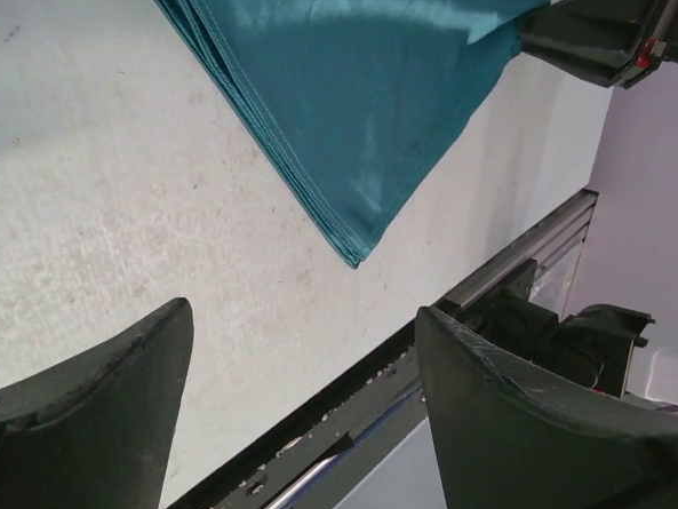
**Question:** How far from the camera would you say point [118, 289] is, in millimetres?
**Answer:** 211 millimetres

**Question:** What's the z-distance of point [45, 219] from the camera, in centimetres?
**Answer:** 17.8 centimetres

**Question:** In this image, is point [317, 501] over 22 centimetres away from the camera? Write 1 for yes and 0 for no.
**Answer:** 1

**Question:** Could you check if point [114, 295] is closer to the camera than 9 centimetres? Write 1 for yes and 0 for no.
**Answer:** 0

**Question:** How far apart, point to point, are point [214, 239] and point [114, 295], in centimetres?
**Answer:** 5.5 centimetres

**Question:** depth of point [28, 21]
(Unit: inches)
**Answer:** 6.0 inches

